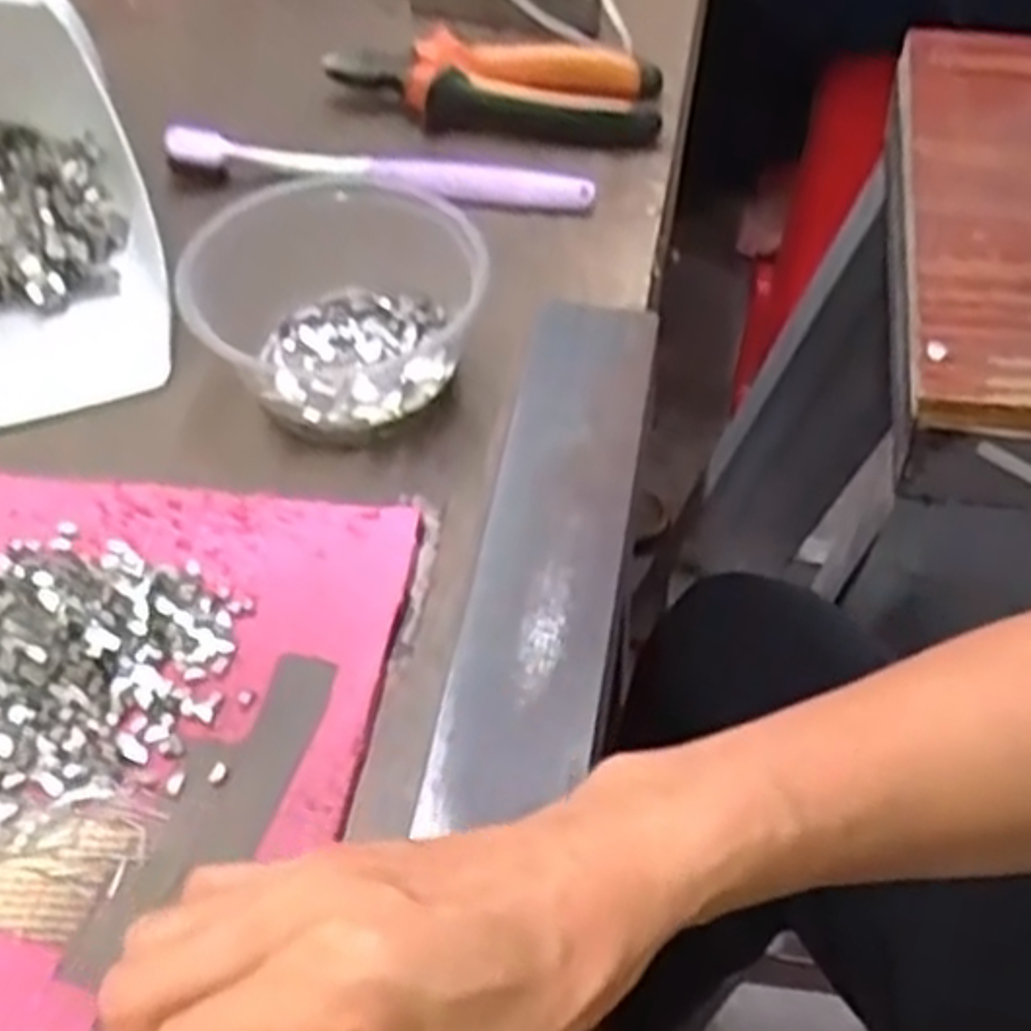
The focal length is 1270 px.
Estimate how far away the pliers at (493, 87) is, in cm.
58.7
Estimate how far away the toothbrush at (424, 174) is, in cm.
55.3
